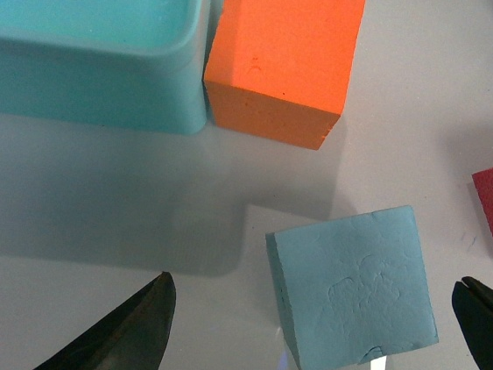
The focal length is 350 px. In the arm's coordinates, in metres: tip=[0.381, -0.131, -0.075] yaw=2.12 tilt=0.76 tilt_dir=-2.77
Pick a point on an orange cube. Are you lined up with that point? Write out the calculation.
Orange cube: at (277, 74)
Spot straight below the gripper: (284, 287)
Error right in the picture: about -0.006 m
Error up in the picture: about 0.090 m
Picture right, in the arm's axes = (cos(yaw), sin(yaw)) = (cos(2.12), sin(2.12)) = (-0.522, 0.853)
Picture up, in the arm's axes = (-sin(yaw), cos(yaw)) = (-0.853, -0.522)
Move = error right * picture right + error up * picture up = -0.006 * (-0.522, 0.853) + 0.090 * (-0.853, -0.522) = (-0.074, -0.052) m
New position = tip + move = (0.381, -0.131) + (-0.074, -0.052) = (0.307, -0.183) m
Distance to move = sqrt((-0.074)^2 + (-0.052)^2) = 0.090 m
Lined up (within 0.02 m)? 0.090 >= 0.02, so no
